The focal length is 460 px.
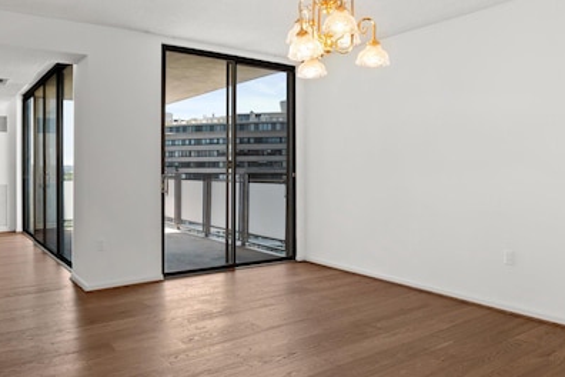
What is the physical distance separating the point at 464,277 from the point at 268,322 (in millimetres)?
1909

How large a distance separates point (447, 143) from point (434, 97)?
1.52ft

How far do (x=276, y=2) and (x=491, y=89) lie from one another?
2.01 metres

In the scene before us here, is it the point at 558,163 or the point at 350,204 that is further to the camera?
the point at 350,204

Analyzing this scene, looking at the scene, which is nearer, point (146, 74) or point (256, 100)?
point (146, 74)

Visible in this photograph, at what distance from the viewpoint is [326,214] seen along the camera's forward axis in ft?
18.7

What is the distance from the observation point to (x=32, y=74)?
5252mm

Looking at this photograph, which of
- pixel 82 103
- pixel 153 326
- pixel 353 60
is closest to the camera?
pixel 153 326

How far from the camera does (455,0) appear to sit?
153 inches

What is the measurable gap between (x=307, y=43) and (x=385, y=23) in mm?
2288

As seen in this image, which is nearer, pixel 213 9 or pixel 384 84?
pixel 213 9

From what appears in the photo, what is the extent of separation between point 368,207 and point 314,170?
37.8 inches

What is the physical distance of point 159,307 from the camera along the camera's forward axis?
12.8ft

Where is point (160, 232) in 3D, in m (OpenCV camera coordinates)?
(-1.29, 0.45, 4.84)

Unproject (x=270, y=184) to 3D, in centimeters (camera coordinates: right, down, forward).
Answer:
(-16, -5, 575)

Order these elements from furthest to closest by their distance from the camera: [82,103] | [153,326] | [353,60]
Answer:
[353,60], [82,103], [153,326]

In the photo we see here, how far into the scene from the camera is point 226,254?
549cm

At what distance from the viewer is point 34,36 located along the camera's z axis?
406cm

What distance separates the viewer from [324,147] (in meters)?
5.65

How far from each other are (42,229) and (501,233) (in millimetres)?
6057

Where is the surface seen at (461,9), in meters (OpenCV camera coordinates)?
(1.58, -1.59, 4.09)

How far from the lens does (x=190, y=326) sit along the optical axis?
3.46 m

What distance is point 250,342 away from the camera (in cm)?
317
